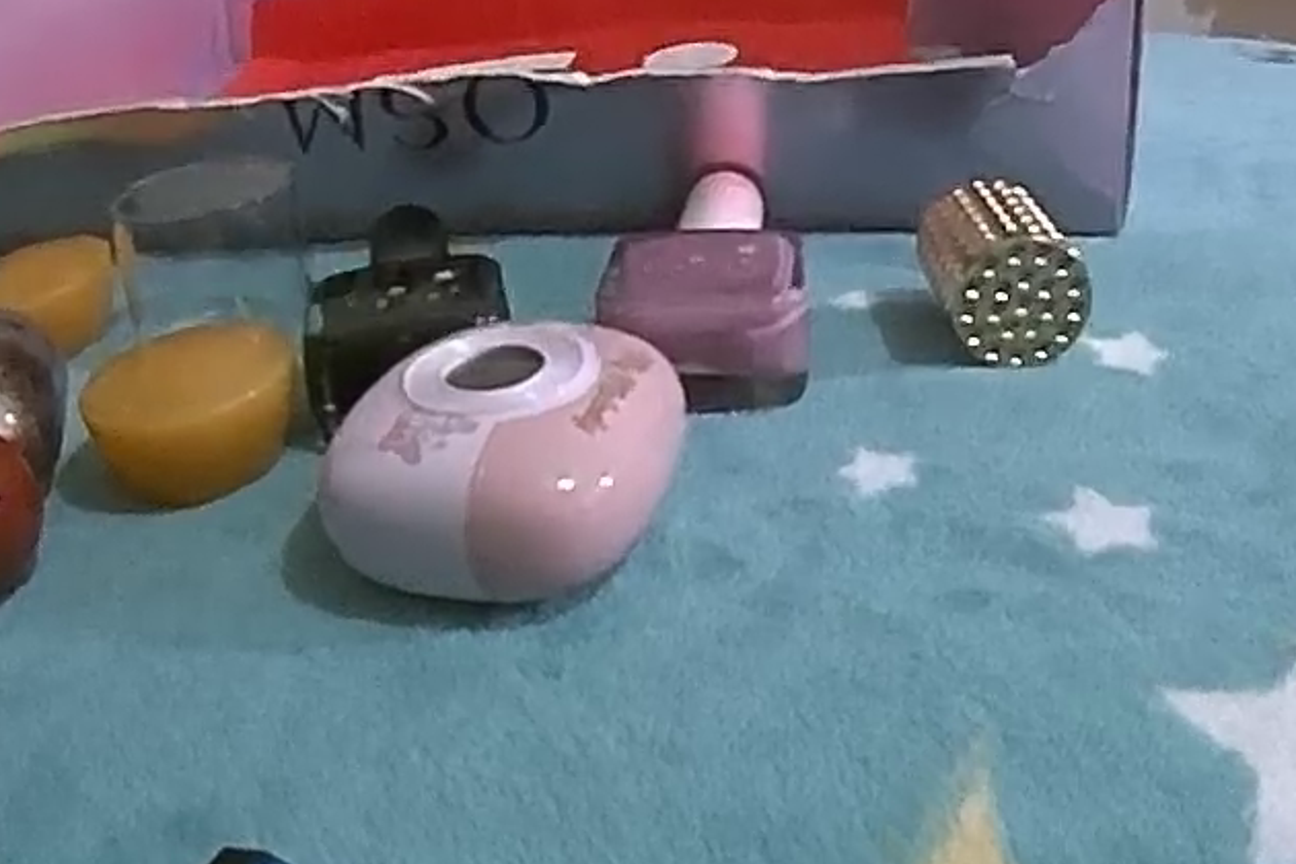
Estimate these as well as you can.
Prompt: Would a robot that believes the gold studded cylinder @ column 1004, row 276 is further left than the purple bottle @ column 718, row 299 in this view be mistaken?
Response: yes

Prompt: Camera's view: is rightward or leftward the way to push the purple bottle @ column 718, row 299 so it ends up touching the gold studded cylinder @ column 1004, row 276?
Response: rightward

